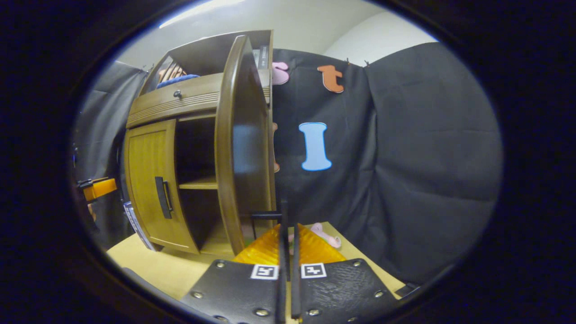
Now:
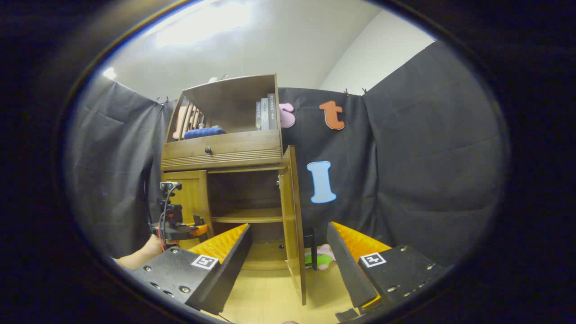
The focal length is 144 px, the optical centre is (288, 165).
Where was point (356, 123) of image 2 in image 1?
[356, 91]
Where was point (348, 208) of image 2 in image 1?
[343, 179]
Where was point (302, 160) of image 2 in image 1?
[294, 118]
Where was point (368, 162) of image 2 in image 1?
[368, 131]
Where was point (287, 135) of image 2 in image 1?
[278, 91]
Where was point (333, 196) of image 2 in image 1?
[327, 164]
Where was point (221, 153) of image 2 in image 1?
[192, 96]
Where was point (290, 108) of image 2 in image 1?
[284, 66]
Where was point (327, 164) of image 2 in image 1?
[323, 126]
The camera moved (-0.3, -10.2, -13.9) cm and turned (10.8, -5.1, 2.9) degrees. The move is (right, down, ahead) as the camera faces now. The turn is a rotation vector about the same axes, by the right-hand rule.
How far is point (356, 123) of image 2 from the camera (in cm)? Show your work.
In image 1: (356, 91)
Lens distortion: too large to triangulate
Depth ≈ 103.8 cm
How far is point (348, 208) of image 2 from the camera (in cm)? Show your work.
In image 1: (343, 179)
Lens distortion: too large to triangulate
Depth ≈ 91.7 cm
